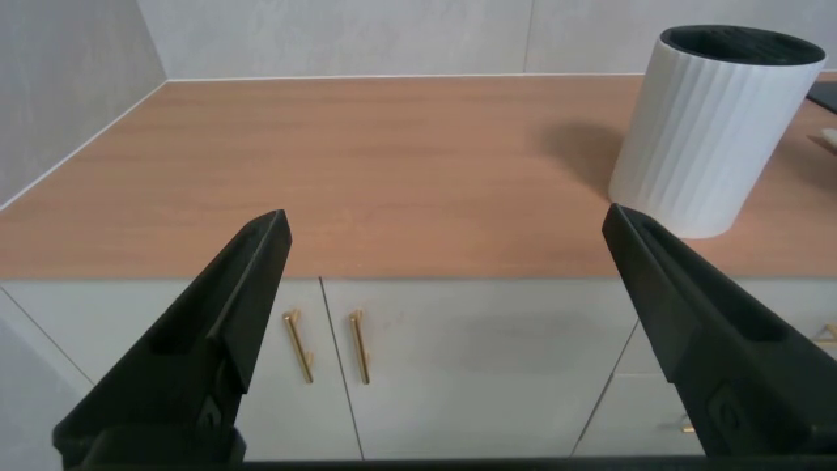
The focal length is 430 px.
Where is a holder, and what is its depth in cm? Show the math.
Position in the image: (713, 131)
Edge pixels: (642, 85), (771, 153)
Size in the image = √((771 - 642)² + (153 - 85)²) = 146 px
Physical size ≈ 14.6 cm
Distance = focal length × physical size / size in the image = 430 × 14.6 / 146 = 43.0 cm
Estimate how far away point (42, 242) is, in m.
0.502
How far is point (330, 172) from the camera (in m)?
0.620
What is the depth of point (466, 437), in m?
0.792
